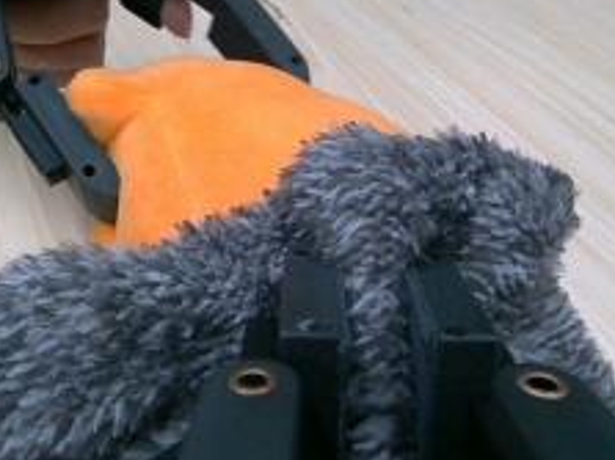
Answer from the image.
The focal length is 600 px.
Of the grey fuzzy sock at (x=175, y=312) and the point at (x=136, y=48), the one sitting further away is the point at (x=136, y=48).
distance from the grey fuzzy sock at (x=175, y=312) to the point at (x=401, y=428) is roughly 1.3 inches
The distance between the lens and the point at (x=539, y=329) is 3.6 inches.
